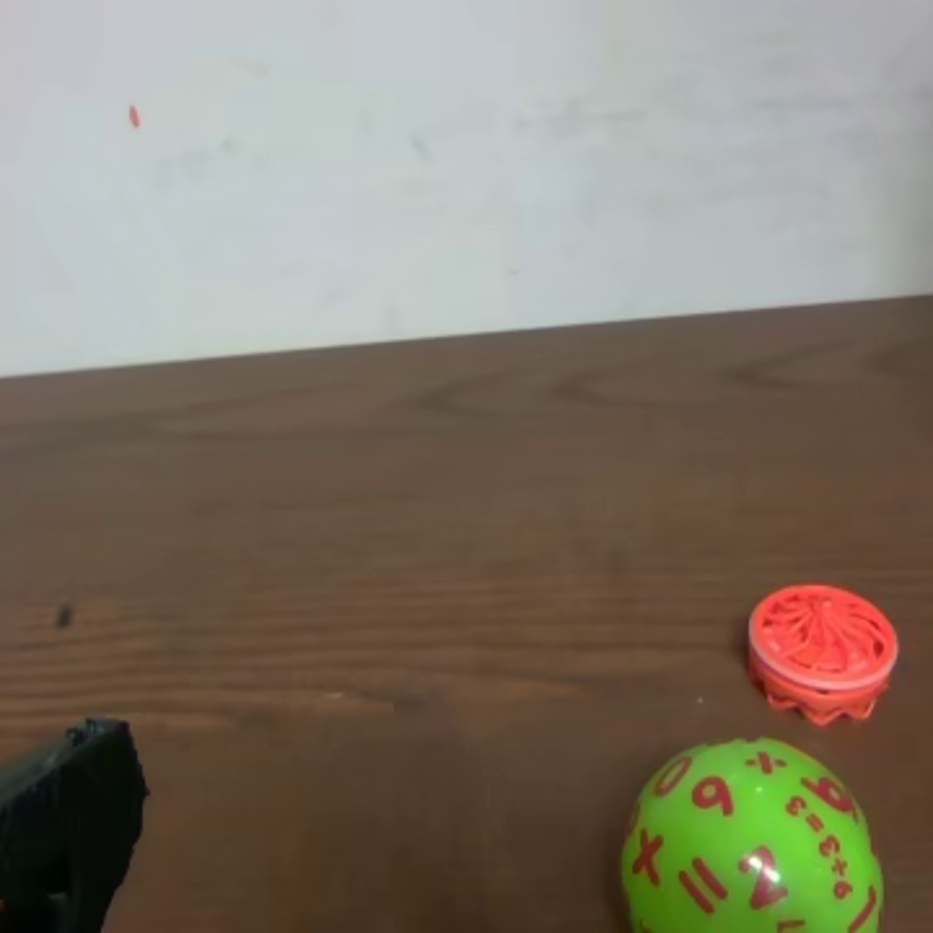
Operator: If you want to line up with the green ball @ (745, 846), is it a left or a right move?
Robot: right
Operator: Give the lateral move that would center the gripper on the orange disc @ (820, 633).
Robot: right 107 mm
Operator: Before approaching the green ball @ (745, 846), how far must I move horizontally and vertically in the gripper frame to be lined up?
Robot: right 52 mm and down 94 mm
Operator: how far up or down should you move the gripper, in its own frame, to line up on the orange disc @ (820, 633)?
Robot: down 115 mm
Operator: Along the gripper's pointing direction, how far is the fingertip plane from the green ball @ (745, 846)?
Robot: about 67 mm
